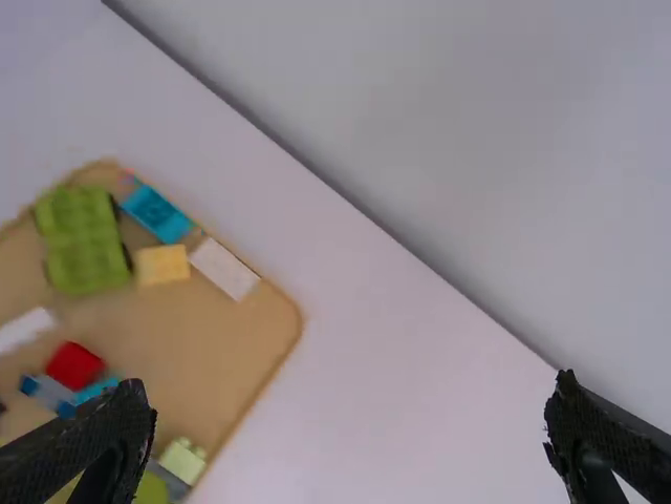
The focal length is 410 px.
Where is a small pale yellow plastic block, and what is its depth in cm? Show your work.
Position in the image: (159, 265)
Endpoints: (158, 247), (165, 281)
Size in pixels = sqrt((165 - 158)**2 + (281 - 247)**2) = 35 px
Actual size ~ 3.2 cm
Distance from the camera = focal length * actual size / size in pixels = 410 * 3.2 / 35 = 37.5 cm
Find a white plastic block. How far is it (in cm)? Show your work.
Position in the image: (211, 257)
Endpoints: (198, 248), (249, 290)
Size in pixels = sqrt((249 - 198)**2 + (290 - 248)**2) = 66 px
Actual size ~ 6.3 cm
Distance from the camera = focal length * actual size / size in pixels = 410 * 6.3 / 66 = 39.1 cm
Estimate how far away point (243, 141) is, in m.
0.46
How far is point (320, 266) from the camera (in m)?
0.45
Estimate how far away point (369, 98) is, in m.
0.37
